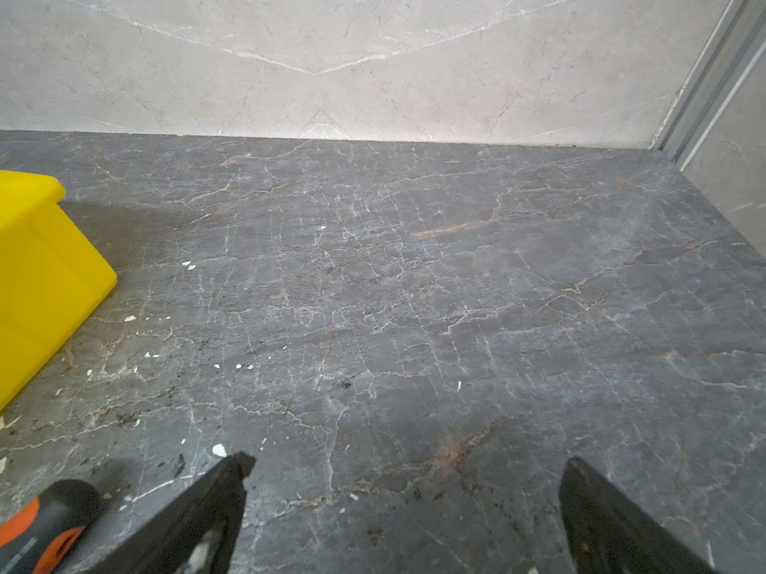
Operator: Sideways and up-down adjustment to point the claw at the screwdriver? I need it in inches.
Robot: 5.7 inches left, then 2.1 inches down
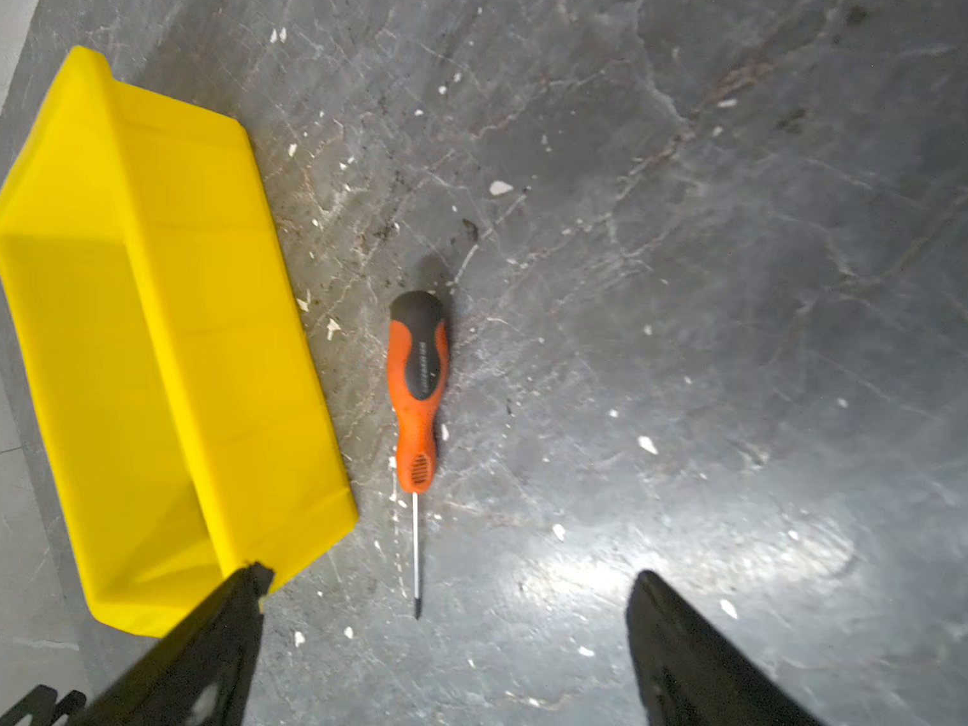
Operator: Sideways and up-down adjustment to point the claw at the screwdriver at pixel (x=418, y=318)? I need it in inches.
Robot: 0.4 inches left, then 0.7 inches up
